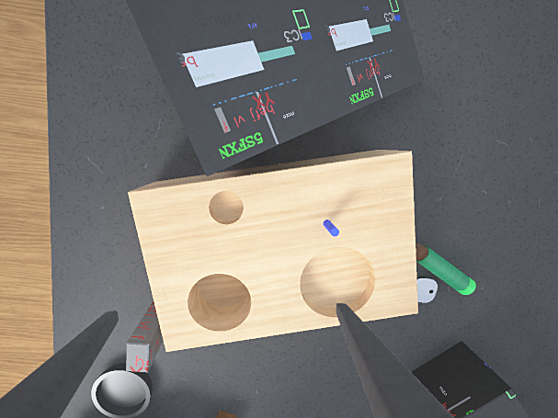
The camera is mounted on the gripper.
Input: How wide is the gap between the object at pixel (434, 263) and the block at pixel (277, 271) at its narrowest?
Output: approx. 0.007 metres
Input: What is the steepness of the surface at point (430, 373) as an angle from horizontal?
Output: approx. 90°
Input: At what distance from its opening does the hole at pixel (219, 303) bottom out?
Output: approx. 0.032 metres
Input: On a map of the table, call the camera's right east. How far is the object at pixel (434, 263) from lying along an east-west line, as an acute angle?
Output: approx. 36°
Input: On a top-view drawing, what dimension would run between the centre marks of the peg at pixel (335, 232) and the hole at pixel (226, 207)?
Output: approx. 0.069 metres
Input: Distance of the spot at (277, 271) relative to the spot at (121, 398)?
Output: approx. 0.213 metres
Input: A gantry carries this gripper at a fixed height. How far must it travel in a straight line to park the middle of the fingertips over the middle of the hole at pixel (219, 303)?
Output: approx. 0.059 metres
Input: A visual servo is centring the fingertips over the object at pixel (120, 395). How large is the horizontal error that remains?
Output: approx. 0.207 metres
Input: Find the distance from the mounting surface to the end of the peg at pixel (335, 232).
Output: approx. 0.020 metres
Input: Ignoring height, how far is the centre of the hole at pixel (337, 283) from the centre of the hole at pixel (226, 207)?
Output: approx. 0.096 metres
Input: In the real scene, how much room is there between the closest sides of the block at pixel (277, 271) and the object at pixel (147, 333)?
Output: approx. 0.009 metres
